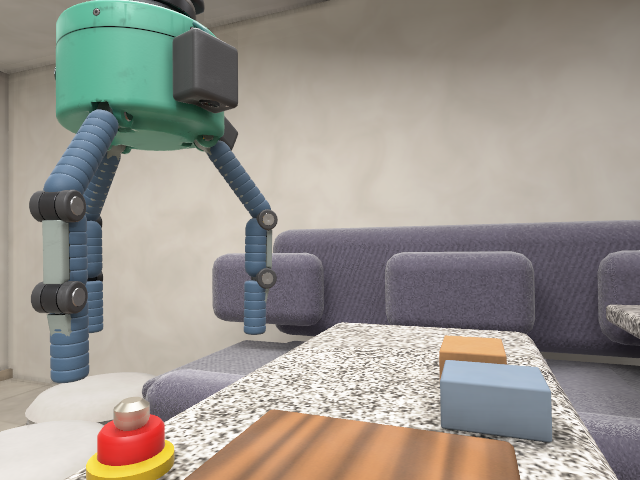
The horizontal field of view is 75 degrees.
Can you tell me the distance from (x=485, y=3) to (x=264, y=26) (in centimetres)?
140.4

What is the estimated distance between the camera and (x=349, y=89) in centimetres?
261.9

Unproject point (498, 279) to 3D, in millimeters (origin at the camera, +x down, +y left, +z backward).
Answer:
(150, -677, -1579)

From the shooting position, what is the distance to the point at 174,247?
120.94 inches

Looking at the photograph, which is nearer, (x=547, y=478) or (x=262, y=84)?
(x=547, y=478)

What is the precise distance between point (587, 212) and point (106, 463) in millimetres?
2427

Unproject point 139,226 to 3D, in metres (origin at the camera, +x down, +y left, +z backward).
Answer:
(-0.103, 1.383, -3.189)

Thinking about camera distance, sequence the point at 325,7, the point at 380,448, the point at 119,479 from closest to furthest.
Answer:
the point at 380,448 < the point at 119,479 < the point at 325,7

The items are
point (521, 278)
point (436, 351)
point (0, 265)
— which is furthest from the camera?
point (0, 265)

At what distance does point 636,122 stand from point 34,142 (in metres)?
4.340

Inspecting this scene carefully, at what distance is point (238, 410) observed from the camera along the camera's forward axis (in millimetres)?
474

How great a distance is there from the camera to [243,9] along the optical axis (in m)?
2.764

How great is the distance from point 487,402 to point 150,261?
310.0 centimetres

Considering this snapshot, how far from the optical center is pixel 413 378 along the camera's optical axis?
58.1cm

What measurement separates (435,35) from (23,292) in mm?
3844

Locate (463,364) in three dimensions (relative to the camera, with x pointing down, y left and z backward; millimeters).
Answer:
(141, -163, -472)

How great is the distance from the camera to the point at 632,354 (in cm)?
160.8

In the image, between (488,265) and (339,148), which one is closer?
(488,265)

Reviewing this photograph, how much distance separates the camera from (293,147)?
2748 millimetres

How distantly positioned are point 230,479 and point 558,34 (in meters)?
2.674

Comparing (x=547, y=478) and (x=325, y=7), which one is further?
(x=325, y=7)

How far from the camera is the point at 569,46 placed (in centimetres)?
220.0

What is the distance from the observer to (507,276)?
61.74 inches
